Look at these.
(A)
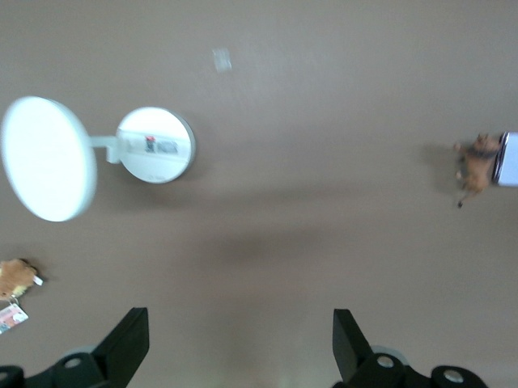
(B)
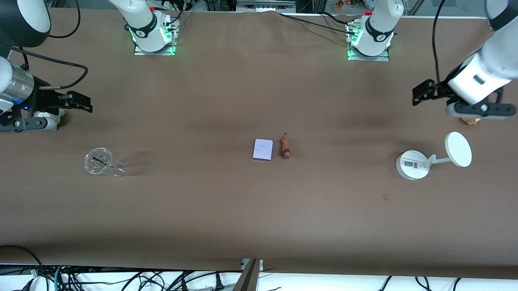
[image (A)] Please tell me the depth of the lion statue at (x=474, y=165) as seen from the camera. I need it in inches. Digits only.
19.9
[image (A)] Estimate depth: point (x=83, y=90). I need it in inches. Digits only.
19.9
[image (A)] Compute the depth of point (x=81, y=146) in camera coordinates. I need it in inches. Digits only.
10.6
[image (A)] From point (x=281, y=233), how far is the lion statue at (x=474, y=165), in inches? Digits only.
13.3
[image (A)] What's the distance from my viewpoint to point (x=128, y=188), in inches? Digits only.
21.4
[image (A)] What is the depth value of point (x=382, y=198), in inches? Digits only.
21.7
